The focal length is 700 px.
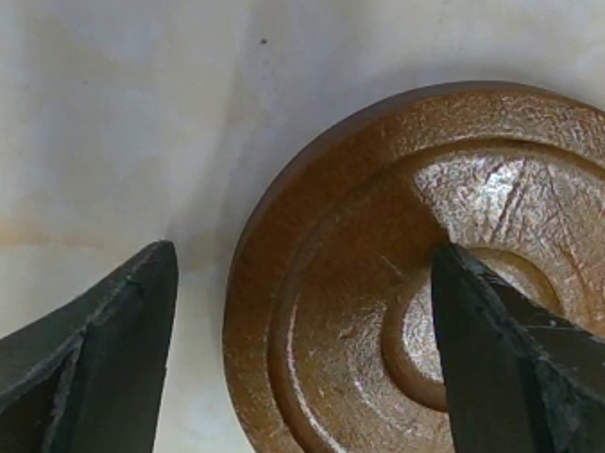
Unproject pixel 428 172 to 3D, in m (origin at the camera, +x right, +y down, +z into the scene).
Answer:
(0.026, -0.011, 0.142)

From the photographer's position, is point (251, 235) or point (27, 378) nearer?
point (27, 378)

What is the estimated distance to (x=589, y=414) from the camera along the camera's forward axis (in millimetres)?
69

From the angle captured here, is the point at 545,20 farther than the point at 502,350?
Yes

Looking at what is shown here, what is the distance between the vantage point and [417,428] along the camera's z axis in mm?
162

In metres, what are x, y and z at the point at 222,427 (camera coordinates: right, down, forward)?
(-0.019, 0.047, 0.169)

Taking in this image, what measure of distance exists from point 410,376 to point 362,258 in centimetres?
3.0

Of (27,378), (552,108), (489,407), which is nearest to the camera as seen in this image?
(27,378)

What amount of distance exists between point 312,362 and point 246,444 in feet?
0.106

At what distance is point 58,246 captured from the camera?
15.1 centimetres

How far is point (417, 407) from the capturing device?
0.526 feet

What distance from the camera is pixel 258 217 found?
0.145m

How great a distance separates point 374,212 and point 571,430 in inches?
2.99

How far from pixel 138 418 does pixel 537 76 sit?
103 mm

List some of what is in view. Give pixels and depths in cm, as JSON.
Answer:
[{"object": "coaster", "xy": [559, 192], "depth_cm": 14.5}]

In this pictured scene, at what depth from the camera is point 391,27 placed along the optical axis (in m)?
0.140

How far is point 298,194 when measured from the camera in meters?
0.143

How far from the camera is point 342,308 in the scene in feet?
0.497
